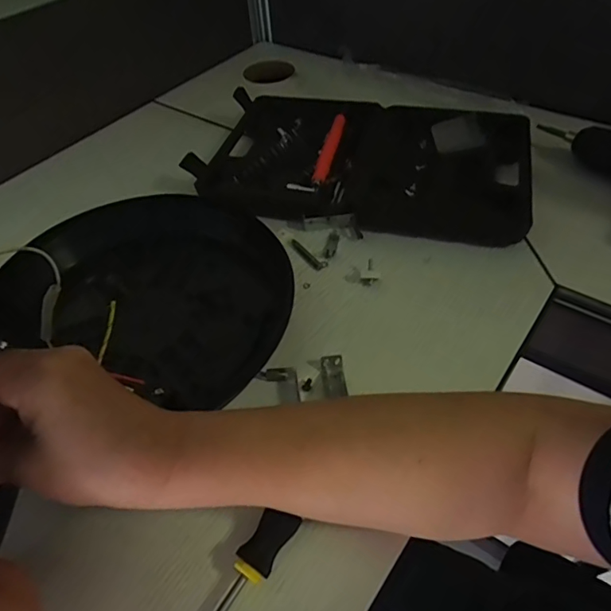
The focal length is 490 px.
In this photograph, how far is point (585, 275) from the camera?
1.607 ft

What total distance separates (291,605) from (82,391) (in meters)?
0.17

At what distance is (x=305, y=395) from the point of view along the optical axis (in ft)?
1.23

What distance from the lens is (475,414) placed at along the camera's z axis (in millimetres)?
278

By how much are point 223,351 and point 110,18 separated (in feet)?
1.80

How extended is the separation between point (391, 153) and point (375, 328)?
23.5 centimetres

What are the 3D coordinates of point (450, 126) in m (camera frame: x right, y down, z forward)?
(0.164, -0.202, 0.553)

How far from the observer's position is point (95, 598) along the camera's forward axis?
286 millimetres

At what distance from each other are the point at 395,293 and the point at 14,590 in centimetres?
32.8

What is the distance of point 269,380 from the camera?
1.257ft

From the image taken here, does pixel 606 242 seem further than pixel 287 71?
No

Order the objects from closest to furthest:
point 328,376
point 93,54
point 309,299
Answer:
point 328,376, point 309,299, point 93,54

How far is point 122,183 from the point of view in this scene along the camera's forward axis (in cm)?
57.8

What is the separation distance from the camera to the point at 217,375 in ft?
1.24

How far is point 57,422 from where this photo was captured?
0.21 m

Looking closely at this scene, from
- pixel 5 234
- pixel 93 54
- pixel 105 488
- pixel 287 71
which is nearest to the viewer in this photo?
pixel 105 488

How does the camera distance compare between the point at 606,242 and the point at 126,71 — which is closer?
the point at 606,242

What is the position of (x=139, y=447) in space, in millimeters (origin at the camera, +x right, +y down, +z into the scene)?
(-76, 65, 225)

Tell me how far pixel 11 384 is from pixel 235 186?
0.36 metres

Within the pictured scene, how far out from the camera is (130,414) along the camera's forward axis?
0.770ft

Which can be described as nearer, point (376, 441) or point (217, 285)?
point (376, 441)

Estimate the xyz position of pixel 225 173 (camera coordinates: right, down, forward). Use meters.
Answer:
(-0.089, -0.147, 0.542)

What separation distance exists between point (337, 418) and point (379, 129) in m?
0.42
